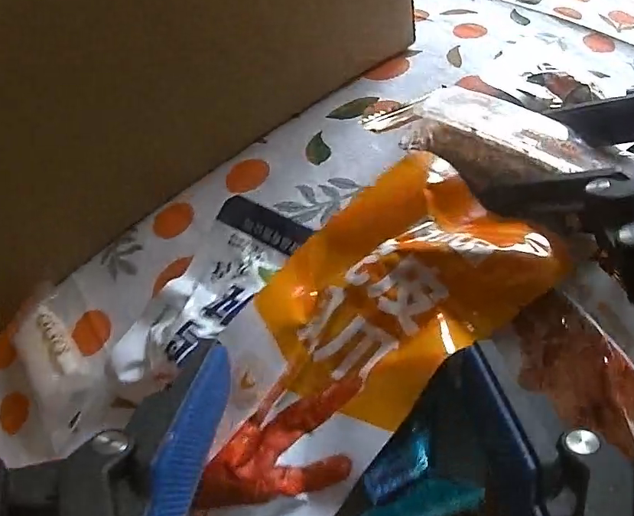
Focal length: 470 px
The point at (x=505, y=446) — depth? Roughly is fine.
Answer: 8 cm
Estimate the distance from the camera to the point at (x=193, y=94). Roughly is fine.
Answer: 18 cm
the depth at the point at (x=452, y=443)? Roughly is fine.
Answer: 11 cm
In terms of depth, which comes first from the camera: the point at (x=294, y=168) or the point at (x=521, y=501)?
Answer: The point at (x=521, y=501)
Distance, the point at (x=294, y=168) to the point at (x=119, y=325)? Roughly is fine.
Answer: 10 cm
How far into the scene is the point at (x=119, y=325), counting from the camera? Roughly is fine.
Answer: 17 cm
